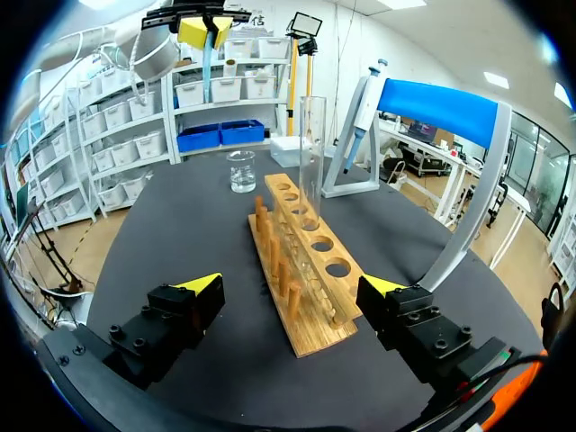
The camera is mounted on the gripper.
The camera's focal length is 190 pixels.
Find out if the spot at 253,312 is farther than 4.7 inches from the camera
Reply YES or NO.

YES

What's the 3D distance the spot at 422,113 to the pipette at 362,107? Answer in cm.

10.6 centimetres

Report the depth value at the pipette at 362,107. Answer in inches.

10.7 inches

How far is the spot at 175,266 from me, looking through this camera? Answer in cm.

23.7 centimetres

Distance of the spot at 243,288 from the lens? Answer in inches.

8.7 inches

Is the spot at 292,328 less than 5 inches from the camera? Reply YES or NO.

NO

